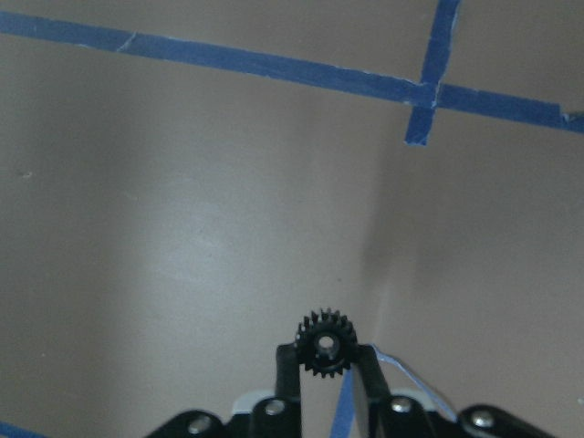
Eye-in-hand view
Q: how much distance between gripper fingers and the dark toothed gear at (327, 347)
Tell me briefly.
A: The distance separating the dark toothed gear at (327, 347) from the fingertips is 0.011 meters.
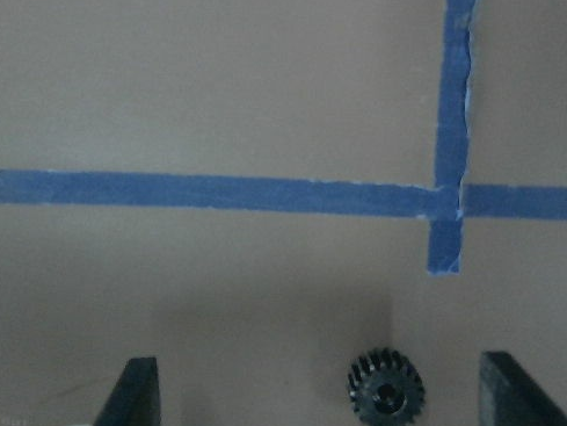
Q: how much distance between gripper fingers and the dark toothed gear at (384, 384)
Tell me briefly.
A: The distance separating the dark toothed gear at (384, 384) from the fingertips is 0.021 meters.
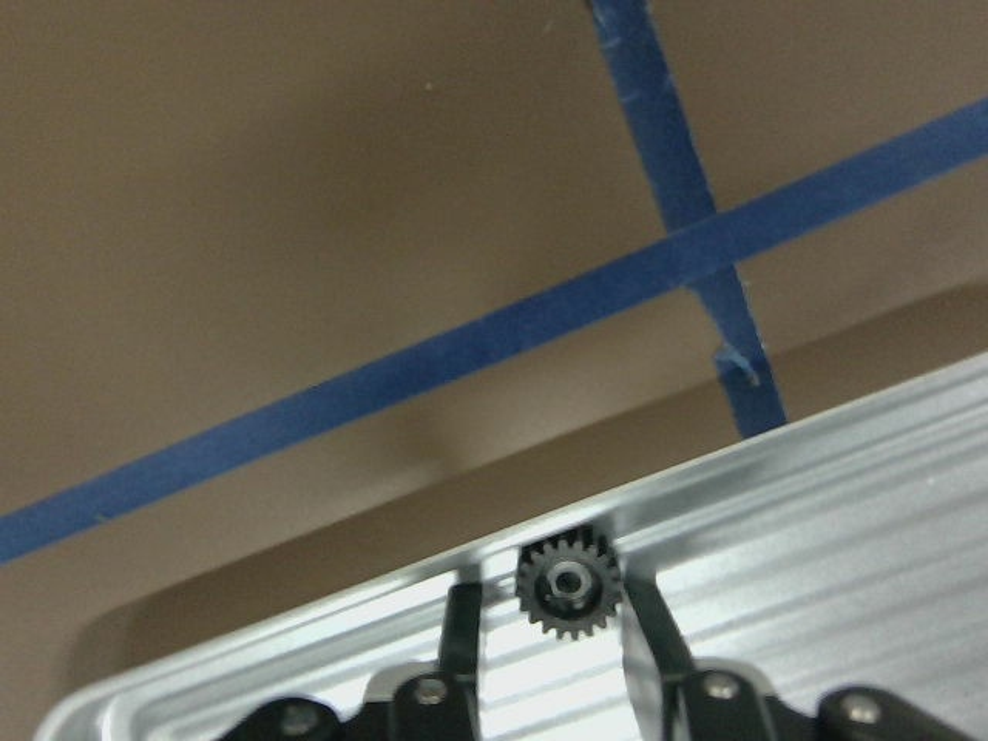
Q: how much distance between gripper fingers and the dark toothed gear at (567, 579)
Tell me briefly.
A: The distance separating the dark toothed gear at (567, 579) from the fingertips is 0.019 meters.
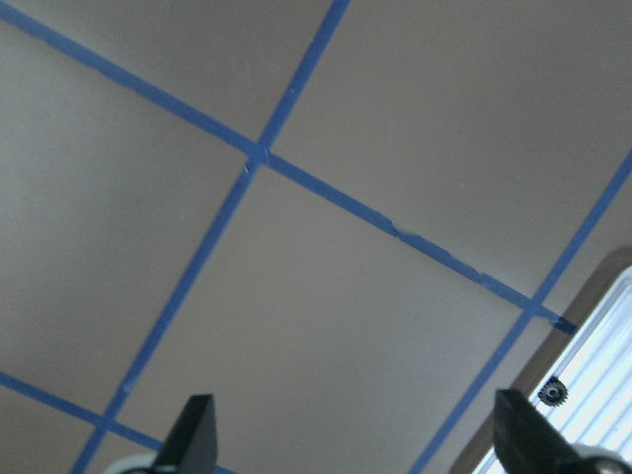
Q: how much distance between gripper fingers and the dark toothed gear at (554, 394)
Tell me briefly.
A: The distance separating the dark toothed gear at (554, 394) from the fingertips is 0.277 meters.
